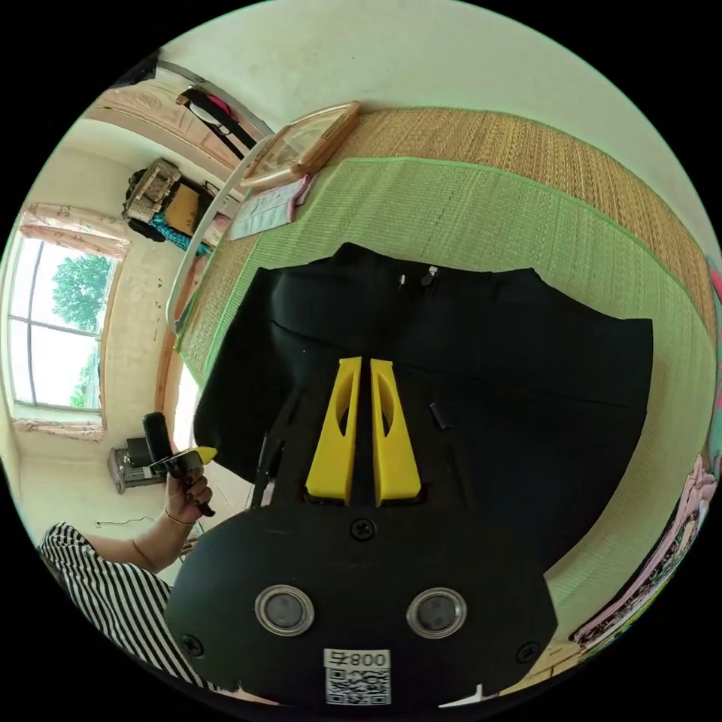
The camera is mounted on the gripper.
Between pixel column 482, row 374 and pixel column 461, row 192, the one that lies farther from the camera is pixel column 461, row 192.
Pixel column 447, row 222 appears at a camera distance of 371 millimeters.
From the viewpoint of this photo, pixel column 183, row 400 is 2520 millimeters away.
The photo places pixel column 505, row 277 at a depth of 306 millimeters.
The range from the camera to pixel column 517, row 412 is 275 millimeters.
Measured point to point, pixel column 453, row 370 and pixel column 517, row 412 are 126 millimeters apart.
